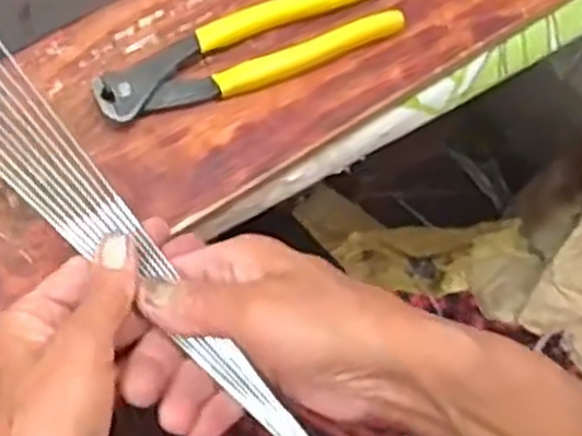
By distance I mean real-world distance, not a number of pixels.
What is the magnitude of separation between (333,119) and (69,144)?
13.9 cm

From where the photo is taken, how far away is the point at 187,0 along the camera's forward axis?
47.9cm

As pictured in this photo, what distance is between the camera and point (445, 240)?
42.34 inches

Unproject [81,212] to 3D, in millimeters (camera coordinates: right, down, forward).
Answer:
(-98, -3, 391)

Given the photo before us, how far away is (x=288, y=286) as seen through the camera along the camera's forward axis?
1.161ft

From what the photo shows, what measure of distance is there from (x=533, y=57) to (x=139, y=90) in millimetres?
237

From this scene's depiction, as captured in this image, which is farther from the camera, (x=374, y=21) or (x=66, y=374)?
(x=374, y=21)

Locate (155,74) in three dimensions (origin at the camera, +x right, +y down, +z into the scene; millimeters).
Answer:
(-71, -73, 445)

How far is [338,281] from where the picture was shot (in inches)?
13.88

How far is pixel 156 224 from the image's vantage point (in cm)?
40.1

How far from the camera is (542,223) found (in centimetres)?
121.1

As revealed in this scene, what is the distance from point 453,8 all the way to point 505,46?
4.3 cm

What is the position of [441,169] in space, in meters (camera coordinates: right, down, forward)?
(0.209, -0.065, 1.286)

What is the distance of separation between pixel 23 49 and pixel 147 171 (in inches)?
3.86

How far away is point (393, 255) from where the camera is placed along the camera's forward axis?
3.687ft

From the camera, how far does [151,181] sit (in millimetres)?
432

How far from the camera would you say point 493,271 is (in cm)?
98.6

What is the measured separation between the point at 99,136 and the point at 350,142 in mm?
136

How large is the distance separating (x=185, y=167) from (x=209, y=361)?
109mm
